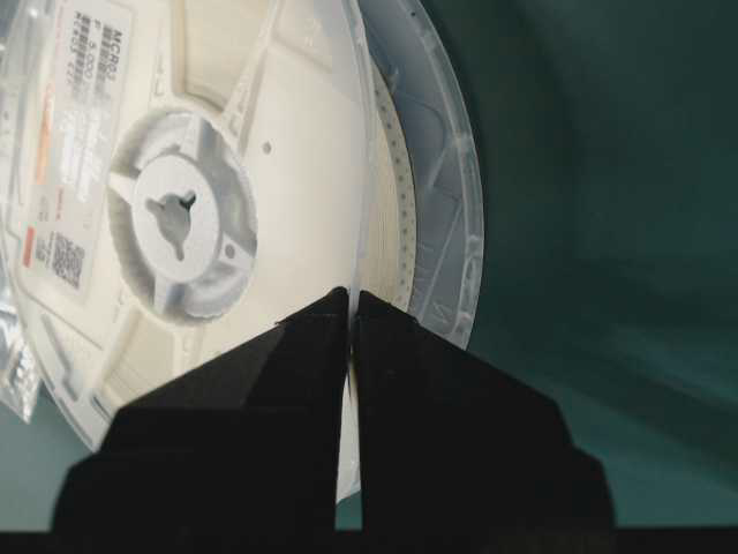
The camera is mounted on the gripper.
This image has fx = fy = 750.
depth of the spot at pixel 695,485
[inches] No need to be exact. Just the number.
6
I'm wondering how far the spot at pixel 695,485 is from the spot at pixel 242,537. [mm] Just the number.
102
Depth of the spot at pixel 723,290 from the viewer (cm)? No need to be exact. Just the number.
14
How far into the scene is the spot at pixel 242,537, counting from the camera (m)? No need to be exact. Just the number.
0.08
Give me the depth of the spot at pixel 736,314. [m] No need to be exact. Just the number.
0.14
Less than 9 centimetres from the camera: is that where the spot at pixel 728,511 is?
nope
